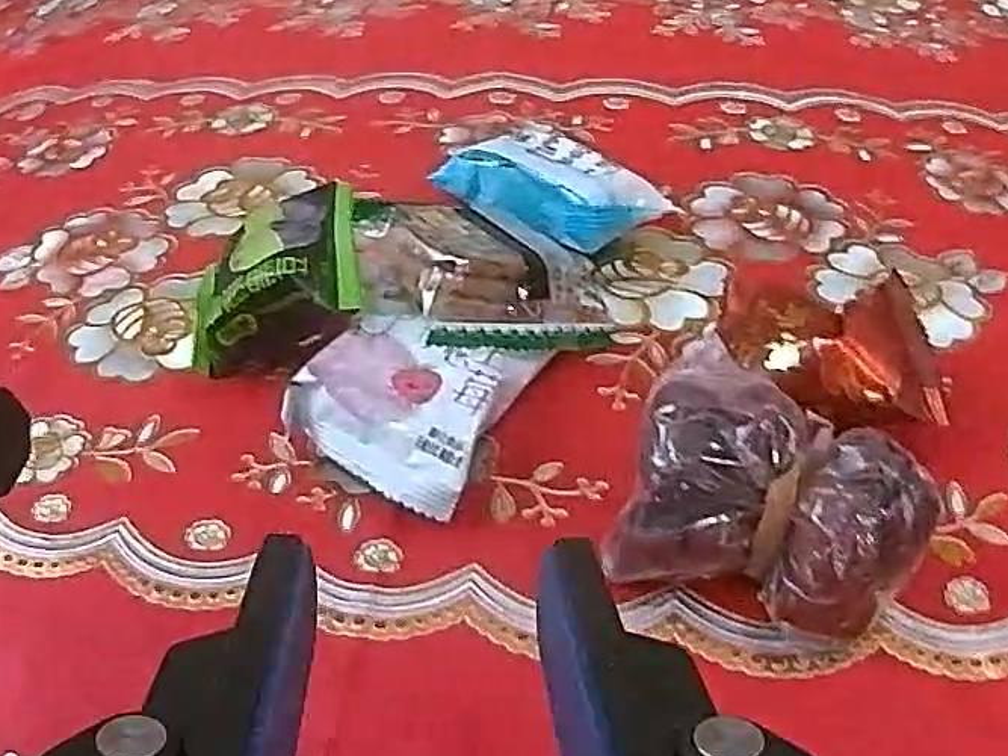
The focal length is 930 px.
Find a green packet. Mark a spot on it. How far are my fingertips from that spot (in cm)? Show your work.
Where the fingertips would meet: at (428, 603), depth ≈ 12.9 cm
Green packet: at (284, 291), depth ≈ 27.2 cm
Forward = object depth - fingertip depth = 27.2 - 12.9 = 14.3 cm
Right of the fingertips ≈ -4.1 cm
Down from the fingertips ≈ -5.3 cm
Distance = √(forward² + right² + down²) = √(14.3² + (-4.1)² + (-5.3)²) = 15.8 cm
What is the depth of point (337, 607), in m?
0.23
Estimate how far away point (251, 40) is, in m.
0.48
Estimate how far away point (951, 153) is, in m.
0.34
